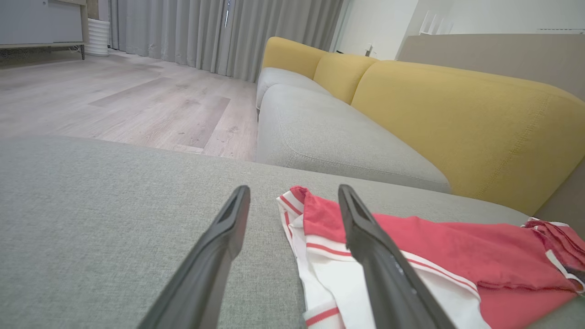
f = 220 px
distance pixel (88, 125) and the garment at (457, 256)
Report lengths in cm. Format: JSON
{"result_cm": 145}
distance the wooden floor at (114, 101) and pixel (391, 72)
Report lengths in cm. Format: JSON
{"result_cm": 167}
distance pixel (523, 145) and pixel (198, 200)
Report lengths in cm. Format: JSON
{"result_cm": 80}
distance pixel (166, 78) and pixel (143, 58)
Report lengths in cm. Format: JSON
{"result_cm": 110}
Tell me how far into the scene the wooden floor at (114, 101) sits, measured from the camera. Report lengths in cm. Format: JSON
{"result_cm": 137}
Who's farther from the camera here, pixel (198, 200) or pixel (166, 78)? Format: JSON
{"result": "pixel (166, 78)"}
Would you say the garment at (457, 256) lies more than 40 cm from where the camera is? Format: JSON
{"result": false}
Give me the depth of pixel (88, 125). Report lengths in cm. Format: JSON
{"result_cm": 104}
